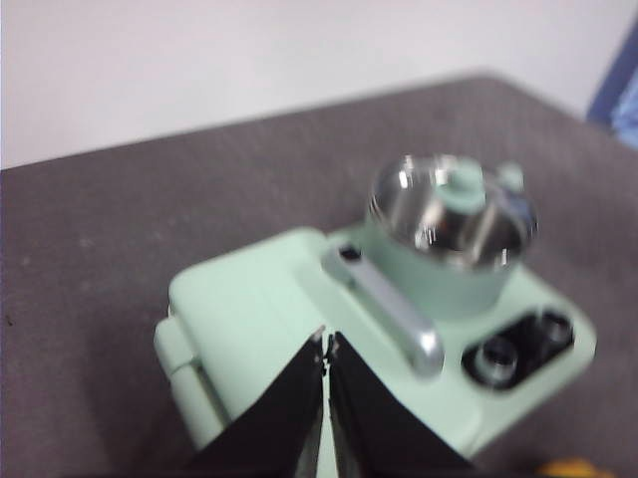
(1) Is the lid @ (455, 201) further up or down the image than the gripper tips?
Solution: up
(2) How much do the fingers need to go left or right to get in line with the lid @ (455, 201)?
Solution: 11.8 centimetres to the right
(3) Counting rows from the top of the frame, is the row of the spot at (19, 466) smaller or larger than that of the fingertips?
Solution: larger
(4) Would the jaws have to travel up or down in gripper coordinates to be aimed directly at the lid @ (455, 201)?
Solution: down
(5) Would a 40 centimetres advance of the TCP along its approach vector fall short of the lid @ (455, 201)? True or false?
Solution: false
